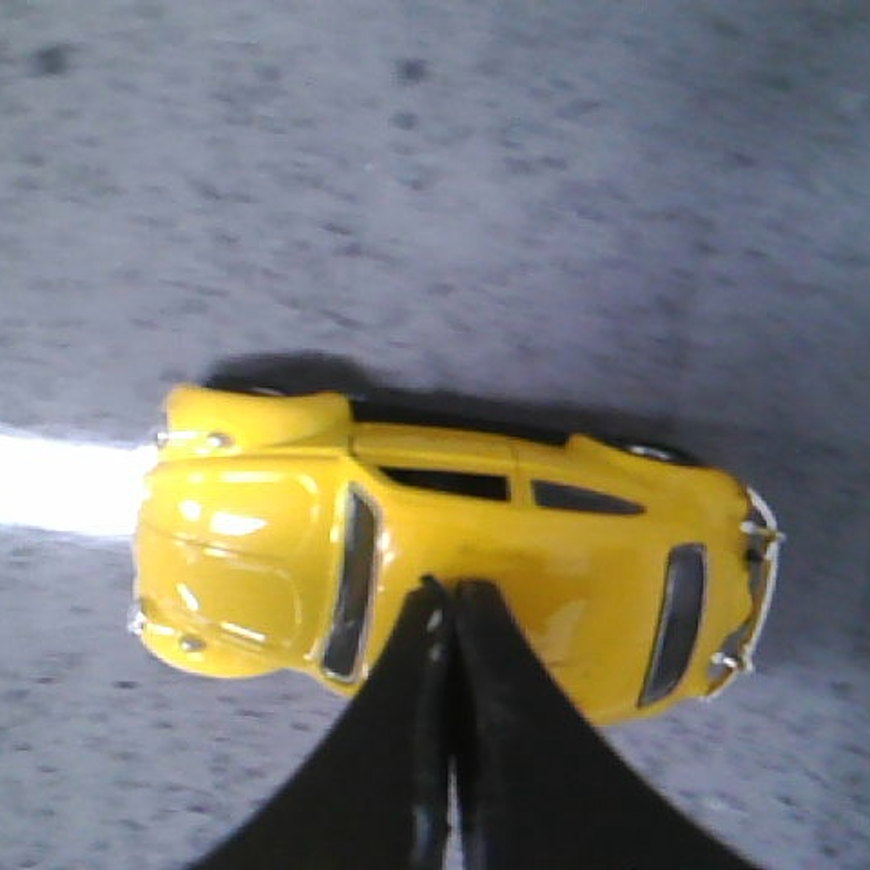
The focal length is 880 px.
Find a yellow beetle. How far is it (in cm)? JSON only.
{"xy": [292, 517], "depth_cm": 12.6}
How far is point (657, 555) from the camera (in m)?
0.131
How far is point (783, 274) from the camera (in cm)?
16.2
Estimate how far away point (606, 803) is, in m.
0.070
